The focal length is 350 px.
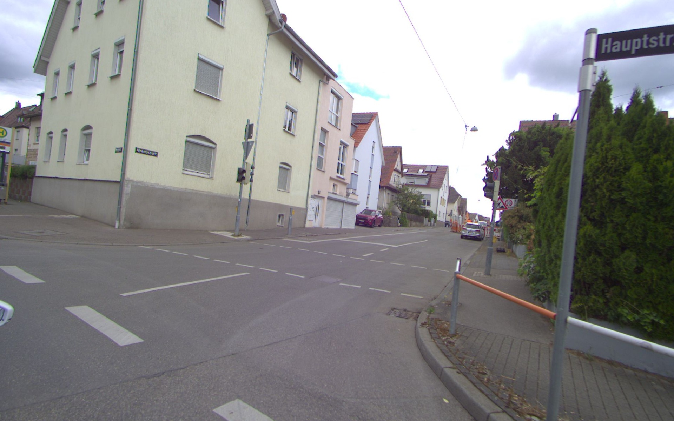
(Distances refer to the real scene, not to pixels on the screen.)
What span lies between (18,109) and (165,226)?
76489 mm

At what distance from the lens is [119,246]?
385 inches

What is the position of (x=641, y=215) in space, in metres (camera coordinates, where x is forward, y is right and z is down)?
(3.94, 3.45, -0.05)

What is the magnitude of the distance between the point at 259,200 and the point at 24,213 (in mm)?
9360

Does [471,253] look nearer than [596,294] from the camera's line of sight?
No

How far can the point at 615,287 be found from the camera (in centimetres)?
447

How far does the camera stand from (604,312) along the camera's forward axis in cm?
424

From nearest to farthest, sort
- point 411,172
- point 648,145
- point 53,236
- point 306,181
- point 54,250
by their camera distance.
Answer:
point 648,145 < point 54,250 < point 53,236 < point 306,181 < point 411,172

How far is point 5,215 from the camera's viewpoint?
12801mm

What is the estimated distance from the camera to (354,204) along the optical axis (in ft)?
93.3

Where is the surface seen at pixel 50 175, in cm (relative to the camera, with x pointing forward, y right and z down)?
(1694, -1410, -210)

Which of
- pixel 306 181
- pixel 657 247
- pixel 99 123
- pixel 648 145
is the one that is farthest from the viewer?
pixel 306 181

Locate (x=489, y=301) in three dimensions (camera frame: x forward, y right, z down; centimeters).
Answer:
(722, 314, 163)

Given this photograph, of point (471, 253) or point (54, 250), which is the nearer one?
point (54, 250)

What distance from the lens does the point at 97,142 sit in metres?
13.7

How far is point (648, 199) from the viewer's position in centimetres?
392

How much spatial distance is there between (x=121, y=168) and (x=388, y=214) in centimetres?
3477

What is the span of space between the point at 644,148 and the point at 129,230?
1359 centimetres

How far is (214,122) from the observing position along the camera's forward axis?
14.5 metres

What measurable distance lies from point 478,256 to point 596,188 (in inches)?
484

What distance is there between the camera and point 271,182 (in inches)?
700

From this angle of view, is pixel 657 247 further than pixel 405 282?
No

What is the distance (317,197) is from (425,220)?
3733 cm
